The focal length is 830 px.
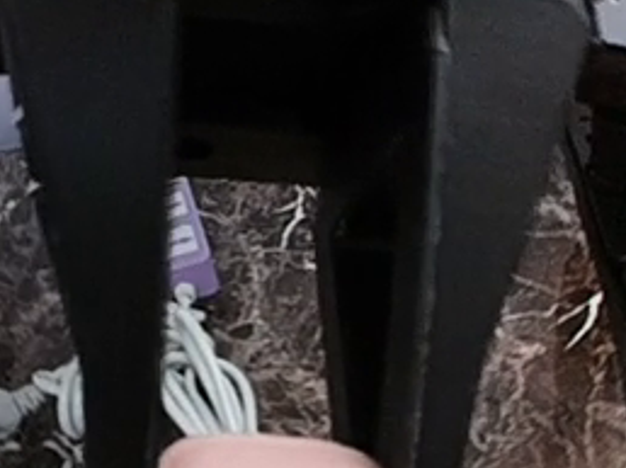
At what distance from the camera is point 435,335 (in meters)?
0.090

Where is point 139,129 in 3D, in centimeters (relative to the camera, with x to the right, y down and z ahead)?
(-1.7, -1.1, 8.4)

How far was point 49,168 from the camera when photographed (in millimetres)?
83

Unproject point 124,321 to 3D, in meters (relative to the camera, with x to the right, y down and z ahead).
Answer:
(-0.019, 0.009, 0.083)

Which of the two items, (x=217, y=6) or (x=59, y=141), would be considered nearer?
(x=59, y=141)

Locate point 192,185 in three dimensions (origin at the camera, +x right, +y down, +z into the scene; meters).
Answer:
(-0.101, -0.041, 0.703)

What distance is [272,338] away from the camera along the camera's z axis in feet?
1.771

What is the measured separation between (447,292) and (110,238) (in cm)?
3.6

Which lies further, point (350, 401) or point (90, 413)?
point (350, 401)

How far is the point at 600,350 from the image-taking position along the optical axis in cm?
49.5

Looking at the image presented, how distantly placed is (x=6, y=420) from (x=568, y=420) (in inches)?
13.07

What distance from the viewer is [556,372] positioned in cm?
48.5

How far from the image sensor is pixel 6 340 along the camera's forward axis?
571 mm

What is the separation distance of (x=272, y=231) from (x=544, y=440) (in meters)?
0.274

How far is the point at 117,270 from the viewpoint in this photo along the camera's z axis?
0.273 ft

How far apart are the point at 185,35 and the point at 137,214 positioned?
46mm

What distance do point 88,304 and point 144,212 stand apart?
11mm

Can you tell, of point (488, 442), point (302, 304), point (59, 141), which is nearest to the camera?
point (59, 141)

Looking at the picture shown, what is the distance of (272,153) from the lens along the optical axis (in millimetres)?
139

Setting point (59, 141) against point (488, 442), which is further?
point (488, 442)

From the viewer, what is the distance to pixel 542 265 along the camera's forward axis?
0.565 meters

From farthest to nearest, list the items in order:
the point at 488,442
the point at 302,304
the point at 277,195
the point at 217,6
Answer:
the point at 277,195, the point at 302,304, the point at 488,442, the point at 217,6

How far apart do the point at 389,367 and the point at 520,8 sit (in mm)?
44
